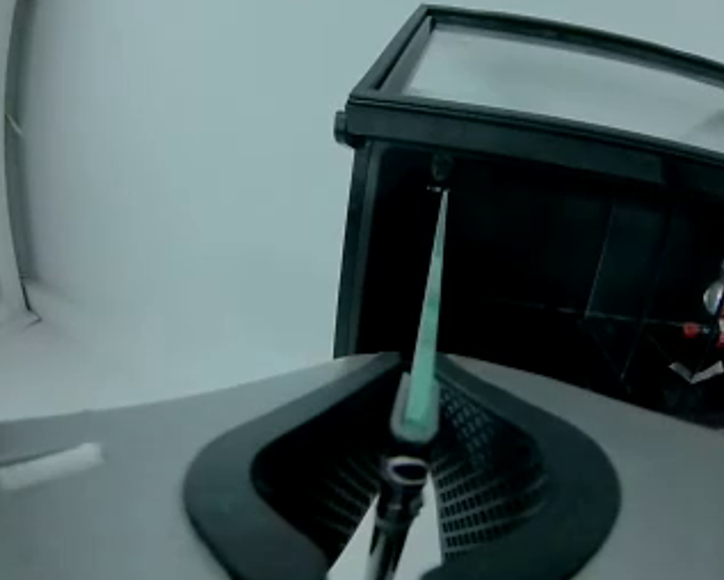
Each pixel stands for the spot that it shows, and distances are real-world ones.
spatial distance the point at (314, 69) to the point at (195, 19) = 41.8 centimetres
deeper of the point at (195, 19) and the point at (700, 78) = the point at (195, 19)
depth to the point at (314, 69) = 70.9 centimetres
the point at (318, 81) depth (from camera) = 71.8 centimetres
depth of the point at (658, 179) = 26.3 centimetres
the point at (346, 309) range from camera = 47.6 centimetres
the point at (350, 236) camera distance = 43.7 centimetres
